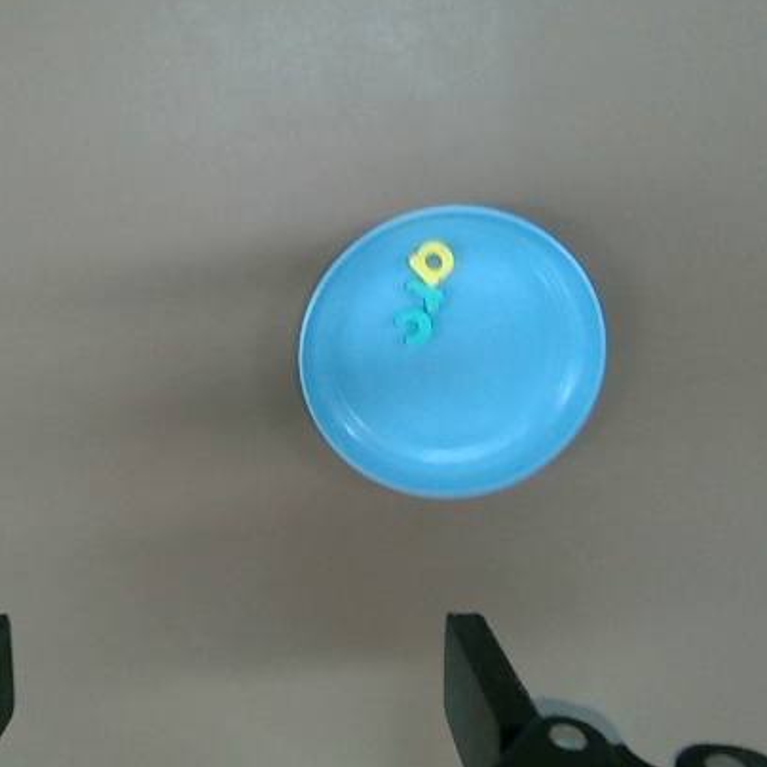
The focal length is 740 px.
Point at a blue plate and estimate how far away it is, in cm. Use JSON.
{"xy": [454, 367], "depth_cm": 49.5}
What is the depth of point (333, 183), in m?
0.472
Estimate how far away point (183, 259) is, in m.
0.493
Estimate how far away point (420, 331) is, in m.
0.486
